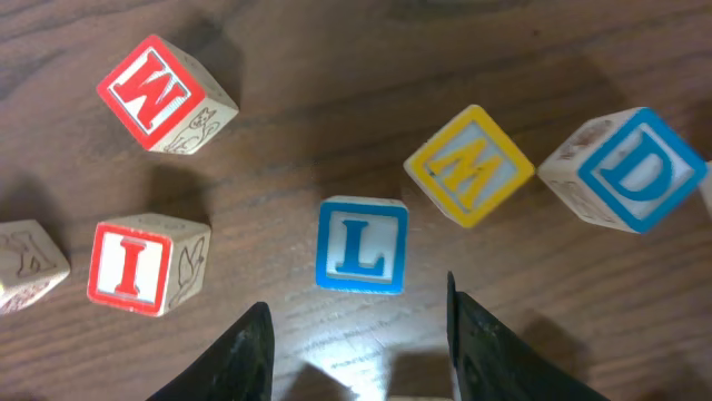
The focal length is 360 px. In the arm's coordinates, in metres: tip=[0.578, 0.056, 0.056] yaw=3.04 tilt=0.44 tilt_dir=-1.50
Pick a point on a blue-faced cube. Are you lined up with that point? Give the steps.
Blue-faced cube: pixel (362, 222)
Where the gripper would land: (358, 302)
Offset right in the picture ≈ 0.001 m
Offset up in the picture ≈ 0.026 m
Picture right, in the arm's axes = (cos(yaw), sin(yaw)) = (cos(3.04), sin(3.04)) = (-0.995, 0.101)
Picture up, in the arm's axes = (-sin(yaw), cos(yaw)) = (-0.101, -0.995)
Move = offset right * picture right + offset up * picture up = 0.001 * (-0.995, 0.101) + 0.026 * (-0.101, -0.995) = (-0.004, -0.026) m
Target = tip + move = (0.578, 0.056) + (-0.004, -0.026) = (0.574, 0.030) m
Length of the move = sqrt((-0.004)^2 + (-0.026)^2) = 0.026 m
Lined up (within 0.02 m)? 0.026 >= 0.02, so no
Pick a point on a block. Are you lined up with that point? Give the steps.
Block: pixel (159, 90)
Where the gripper would land: (358, 302)
Offset right in the picture ≈ -0.071 m
Offset up in the picture ≈ 0.072 m
Picture right, in the arm's axes = (cos(yaw), sin(yaw)) = (cos(3.04), sin(3.04)) = (-0.995, 0.101)
Picture up, in the arm's axes = (-sin(yaw), cos(yaw)) = (-0.101, -0.995)
Move = offset right * picture right + offset up * picture up = -0.071 * (-0.995, 0.101) + 0.072 * (-0.101, -0.995) = (0.063, -0.079) m
Target = tip + move = (0.578, 0.056) + (0.063, -0.079) = (0.641, -0.023) m
Length of the move = sqrt(0.063^2 + (-0.079)^2) = 0.101 m
Lined up (within 0.02 m)? 0.101 >= 0.02, so no
